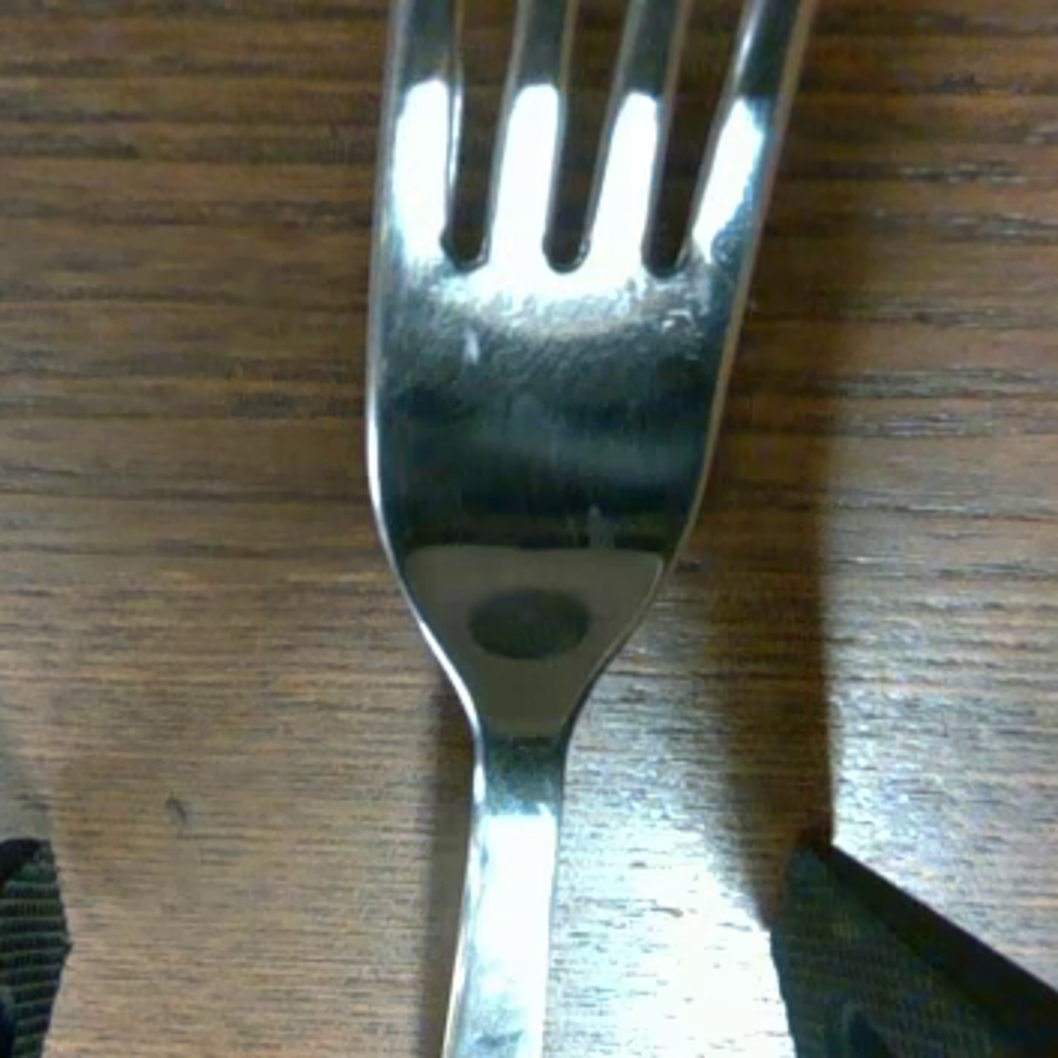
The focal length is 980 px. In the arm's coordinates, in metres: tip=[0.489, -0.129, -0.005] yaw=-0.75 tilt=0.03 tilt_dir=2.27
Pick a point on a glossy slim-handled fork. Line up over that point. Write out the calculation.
Glossy slim-handled fork: pixel (546, 367)
Spot straight below the gripper: (406, 870)
Offset right in the image ≈ 0.010 m
Offset up in the image ≈ 0.053 m
Image right, in the arm's axes = (cos(yaw), sin(yaw)) = (cos(-0.75), sin(-0.75)) = (0.732, -0.682)
Image up, in the arm's axes = (-sin(yaw), cos(yaw)) = (0.682, 0.732)
Move = offset right × image right + offset up × image up = 0.010 × (0.732, -0.682) + 0.053 × (0.682, 0.732) = (0.043, 0.032) m
Target = tip + move = (0.489, -0.129) + (0.043, 0.032) = (0.532, -0.097) m
Length of the move = √(0.043² + 0.032²) = 0.054 m
Lined up before the move (within 0.02 m)? 0.054 ≥ 0.02, so no
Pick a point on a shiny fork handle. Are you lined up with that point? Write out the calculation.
Shiny fork handle: pixel (499, 990)
Spot straight below the gripper: (406, 870)
Offset right in the image ≈ 0.010 m
Offset up in the image ≈ -0.010 m
Image right, in the arm's axes = (cos(yaw), sin(yaw)) = (cos(-0.75), sin(-0.75)) = (0.732, -0.682)
Image up, in the arm's axes = (-sin(yaw), cos(yaw)) = (0.682, 0.732)
Move = offset right × image right + offset up × image up = 0.010 × (0.732, -0.682) + (-0.010) × (0.682, 0.732) = (0.000, -0.014) m
Target = tip + move = (0.489, -0.129) + (0.000, -0.014) = (0.489, -0.143) m
Length of the move = √(0.000² + (-0.014)²) = 0.014 m
Lined up (within 0.02 m)? 0.014 < 0.02, so yes
